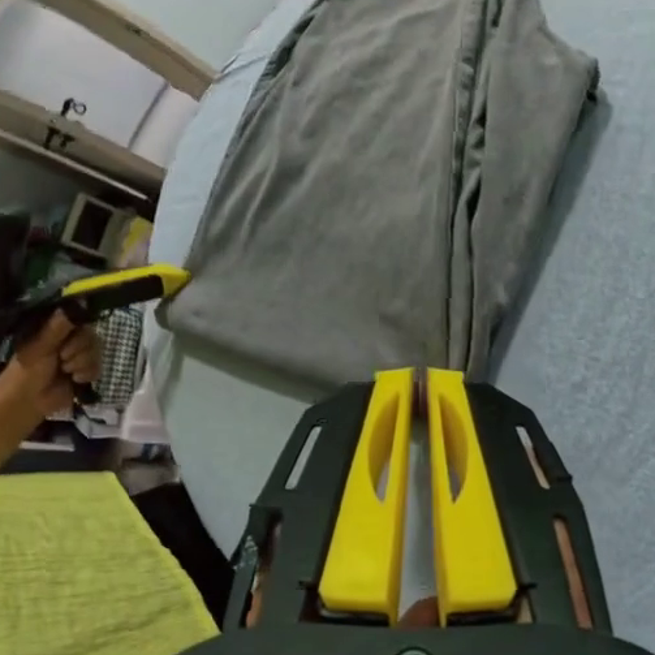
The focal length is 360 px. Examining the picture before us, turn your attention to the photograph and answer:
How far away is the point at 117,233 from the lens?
4.841ft

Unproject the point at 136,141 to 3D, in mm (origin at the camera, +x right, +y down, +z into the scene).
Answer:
(-1790, -1694, 2971)

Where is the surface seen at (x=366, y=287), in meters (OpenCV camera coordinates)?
(0.021, -0.023, 0.205)

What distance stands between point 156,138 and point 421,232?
3383mm

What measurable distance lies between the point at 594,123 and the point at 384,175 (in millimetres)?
127

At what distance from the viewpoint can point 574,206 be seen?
0.484ft

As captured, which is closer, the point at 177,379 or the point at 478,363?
the point at 478,363

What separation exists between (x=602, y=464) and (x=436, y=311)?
0.339 ft

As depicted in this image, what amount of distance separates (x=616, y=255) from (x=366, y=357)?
0.441 feet

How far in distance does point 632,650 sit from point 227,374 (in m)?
0.277

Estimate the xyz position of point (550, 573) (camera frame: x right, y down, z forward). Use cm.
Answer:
(3.9, 4.5, 4.7)

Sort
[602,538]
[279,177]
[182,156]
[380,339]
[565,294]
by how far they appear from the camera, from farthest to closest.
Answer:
[182,156], [279,177], [380,339], [565,294], [602,538]

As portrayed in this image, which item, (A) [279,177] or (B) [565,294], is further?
(A) [279,177]

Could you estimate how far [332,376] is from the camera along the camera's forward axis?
0.663 ft

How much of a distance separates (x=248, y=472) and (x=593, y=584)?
0.745 ft

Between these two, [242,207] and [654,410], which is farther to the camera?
[242,207]

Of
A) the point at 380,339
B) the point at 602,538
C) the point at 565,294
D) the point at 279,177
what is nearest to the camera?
the point at 602,538

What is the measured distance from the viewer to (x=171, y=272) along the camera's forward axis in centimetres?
30.2

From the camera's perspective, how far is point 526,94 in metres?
0.167

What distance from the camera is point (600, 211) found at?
13.8 cm

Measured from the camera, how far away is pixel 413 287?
18.4 centimetres

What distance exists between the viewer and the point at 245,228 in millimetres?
288

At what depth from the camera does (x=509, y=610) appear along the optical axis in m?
0.047
